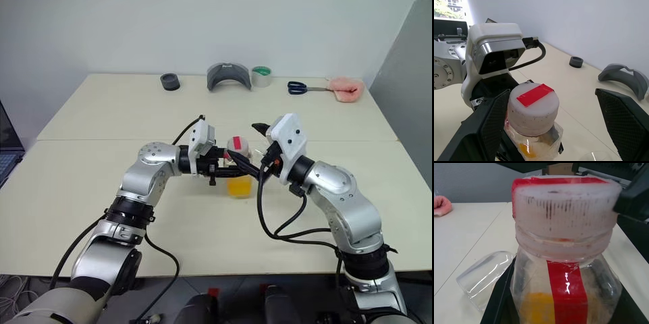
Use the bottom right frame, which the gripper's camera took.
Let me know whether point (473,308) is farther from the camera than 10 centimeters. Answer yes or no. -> Yes
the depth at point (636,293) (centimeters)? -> Roughly 22.0 centimeters
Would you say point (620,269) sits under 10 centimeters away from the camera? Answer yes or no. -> No
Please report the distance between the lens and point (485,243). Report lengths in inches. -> Roughly 13.5 inches
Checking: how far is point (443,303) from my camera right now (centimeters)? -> Roughly 21.2 centimeters
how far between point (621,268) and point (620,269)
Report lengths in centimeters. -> Roughly 0.4 centimeters
